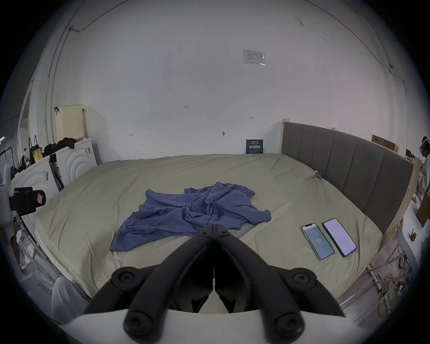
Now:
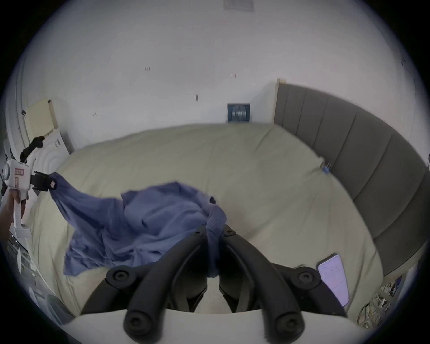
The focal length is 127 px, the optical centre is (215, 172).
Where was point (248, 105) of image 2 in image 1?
[261, 140]
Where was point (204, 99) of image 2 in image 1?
[228, 134]
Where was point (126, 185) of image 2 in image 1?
[183, 187]
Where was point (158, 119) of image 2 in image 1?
[190, 148]
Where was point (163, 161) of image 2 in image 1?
[208, 175]
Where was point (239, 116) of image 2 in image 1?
[255, 149]
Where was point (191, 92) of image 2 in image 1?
[219, 128]
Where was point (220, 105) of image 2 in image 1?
[241, 140]
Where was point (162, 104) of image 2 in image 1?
[196, 136]
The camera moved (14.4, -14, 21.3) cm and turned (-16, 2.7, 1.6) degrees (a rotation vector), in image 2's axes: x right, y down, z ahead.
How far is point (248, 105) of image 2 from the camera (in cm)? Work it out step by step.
In image 1: (261, 140)
Lens distortion: too large to triangulate
Estimated depth ≈ 87.4 cm
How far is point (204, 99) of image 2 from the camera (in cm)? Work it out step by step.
In image 1: (228, 134)
Lens distortion: too large to triangulate
Estimated depth ≈ 83.3 cm
